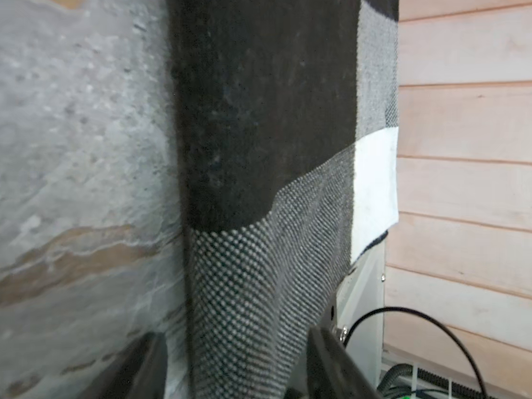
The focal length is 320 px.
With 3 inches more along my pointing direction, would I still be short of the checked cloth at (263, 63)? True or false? false
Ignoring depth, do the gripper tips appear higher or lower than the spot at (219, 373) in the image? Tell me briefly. In the image, the gripper tips appear higher than the spot at (219, 373).
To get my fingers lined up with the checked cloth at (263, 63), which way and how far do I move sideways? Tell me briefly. Around 0.3 inches to the right.
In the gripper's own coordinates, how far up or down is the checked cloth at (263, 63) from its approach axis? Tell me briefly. Shift 2.7 inches up to line up.
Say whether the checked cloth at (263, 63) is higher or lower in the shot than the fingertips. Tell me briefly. The checked cloth at (263, 63) is higher in the shot.
